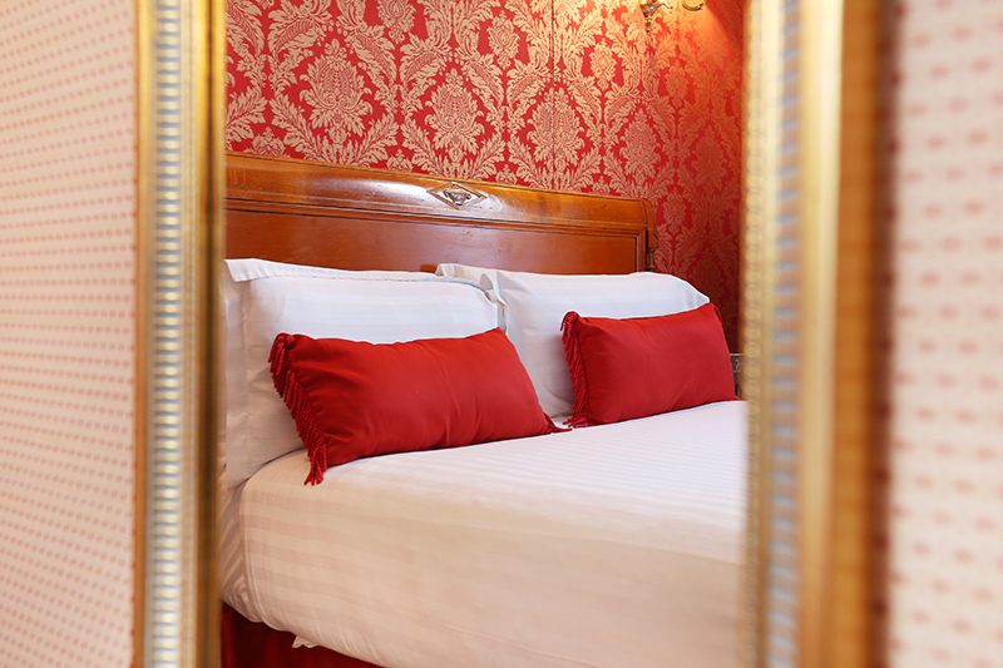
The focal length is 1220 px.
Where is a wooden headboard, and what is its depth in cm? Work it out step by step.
Location: (425, 221)
Edges: (226, 206), (651, 240)
Apparent size = √((651 - 226)² + (240 - 206)²) = 426 px
Physical size ≈ 101.6 cm
Depth = focal length · physical size / apparent size = 1220 · 101.6 / 426 = 291.0 cm
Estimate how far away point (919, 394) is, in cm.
112.9
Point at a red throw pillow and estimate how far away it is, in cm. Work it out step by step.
Location: (404, 394)
Edges: (281, 394), (534, 394)
Apparent size = 534 - 281 = 253 px
Physical size ≈ 46.0 cm
Depth = focal length · physical size / apparent size = 1220 · 46.0 / 253 = 221.8 cm
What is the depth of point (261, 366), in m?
2.285
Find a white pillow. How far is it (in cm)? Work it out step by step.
Location: (322, 317)
Edges: (225, 382), (473, 282)
Apparent size = √((473 - 225)² + (382 - 282)²) = 267 px
Physical size ≈ 51.2 cm
Depth = focal length · physical size / apparent size = 1220 · 51.2 / 267 = 233.9 cm
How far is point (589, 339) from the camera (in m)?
2.722
